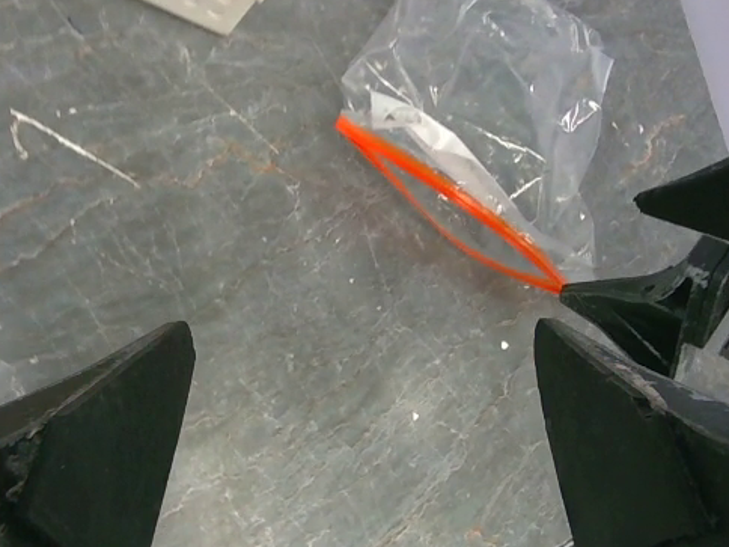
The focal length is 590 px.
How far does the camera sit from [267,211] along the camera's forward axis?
1.156 feet

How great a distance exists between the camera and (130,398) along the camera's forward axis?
11.0cm

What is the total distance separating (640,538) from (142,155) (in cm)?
29.9

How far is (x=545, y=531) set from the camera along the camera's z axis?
1.383 feet

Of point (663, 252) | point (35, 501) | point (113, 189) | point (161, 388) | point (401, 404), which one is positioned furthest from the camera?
point (663, 252)

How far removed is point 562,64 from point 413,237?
0.847 feet

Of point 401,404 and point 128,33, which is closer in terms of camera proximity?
point 128,33

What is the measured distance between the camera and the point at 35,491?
79mm

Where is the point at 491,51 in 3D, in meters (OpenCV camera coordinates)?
(0.109, -0.190, 0.497)

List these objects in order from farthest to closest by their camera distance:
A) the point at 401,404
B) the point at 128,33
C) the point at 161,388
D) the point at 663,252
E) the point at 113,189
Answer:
the point at 663,252 → the point at 401,404 → the point at 128,33 → the point at 113,189 → the point at 161,388

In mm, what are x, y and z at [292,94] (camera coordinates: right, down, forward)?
(-46, -116, 379)

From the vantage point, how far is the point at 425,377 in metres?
0.391

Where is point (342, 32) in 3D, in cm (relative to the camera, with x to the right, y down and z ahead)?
(-1.6, -17.1, 41.2)

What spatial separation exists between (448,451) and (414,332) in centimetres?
8.1

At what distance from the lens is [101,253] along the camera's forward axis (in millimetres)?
298

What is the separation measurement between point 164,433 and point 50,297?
0.187m

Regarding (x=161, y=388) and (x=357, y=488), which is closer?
(x=161, y=388)

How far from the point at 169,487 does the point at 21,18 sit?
25.1cm

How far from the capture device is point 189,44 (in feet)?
1.136

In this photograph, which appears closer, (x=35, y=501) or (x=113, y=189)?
(x=35, y=501)

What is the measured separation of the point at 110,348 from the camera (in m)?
0.291

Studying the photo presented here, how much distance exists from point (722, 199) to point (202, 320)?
0.295 m

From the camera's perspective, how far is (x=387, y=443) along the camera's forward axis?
0.365m
